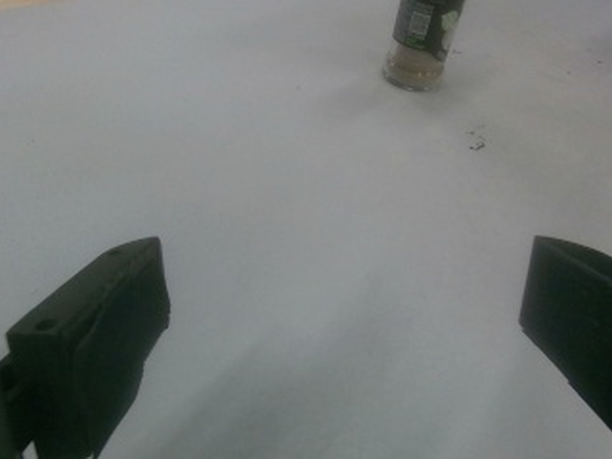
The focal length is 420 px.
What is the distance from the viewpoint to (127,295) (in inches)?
2.87

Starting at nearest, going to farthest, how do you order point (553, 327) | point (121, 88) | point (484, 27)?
1. point (553, 327)
2. point (121, 88)
3. point (484, 27)

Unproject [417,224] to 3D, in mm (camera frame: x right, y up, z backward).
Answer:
(51, 2, -191)

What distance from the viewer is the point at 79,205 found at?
178 mm

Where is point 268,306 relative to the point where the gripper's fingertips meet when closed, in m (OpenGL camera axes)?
(-0.022, -0.021, -0.040)

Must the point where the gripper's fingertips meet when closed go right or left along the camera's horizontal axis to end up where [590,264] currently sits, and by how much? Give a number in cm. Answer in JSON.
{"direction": "right", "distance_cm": 4.4}

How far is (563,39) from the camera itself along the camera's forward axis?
1.221 ft

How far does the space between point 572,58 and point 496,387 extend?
32.4 cm

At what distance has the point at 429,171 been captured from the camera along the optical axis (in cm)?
22.0

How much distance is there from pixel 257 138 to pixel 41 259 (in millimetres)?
117

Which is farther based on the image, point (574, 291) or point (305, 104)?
point (305, 104)

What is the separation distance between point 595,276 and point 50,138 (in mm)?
231

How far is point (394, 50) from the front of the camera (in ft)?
0.875

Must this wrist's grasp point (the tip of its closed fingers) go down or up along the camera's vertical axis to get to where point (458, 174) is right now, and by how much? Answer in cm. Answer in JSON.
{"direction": "up", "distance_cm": 3.6}

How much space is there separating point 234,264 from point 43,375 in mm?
109

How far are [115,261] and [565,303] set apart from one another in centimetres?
8.6

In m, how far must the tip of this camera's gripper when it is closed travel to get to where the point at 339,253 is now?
0.061

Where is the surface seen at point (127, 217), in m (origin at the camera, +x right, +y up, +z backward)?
(-0.077, 0.005, -0.177)

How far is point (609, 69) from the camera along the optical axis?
1.101 ft

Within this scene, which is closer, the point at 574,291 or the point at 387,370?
the point at 574,291

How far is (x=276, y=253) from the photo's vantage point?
17.1 centimetres

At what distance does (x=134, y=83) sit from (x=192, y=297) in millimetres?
162

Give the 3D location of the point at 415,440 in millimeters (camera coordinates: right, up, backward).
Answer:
(34, -65, -126)

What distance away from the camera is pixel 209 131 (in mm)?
225

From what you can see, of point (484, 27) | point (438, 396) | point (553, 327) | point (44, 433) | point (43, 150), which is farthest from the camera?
point (484, 27)

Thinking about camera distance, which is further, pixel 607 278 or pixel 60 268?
pixel 60 268

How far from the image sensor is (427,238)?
7.32 inches
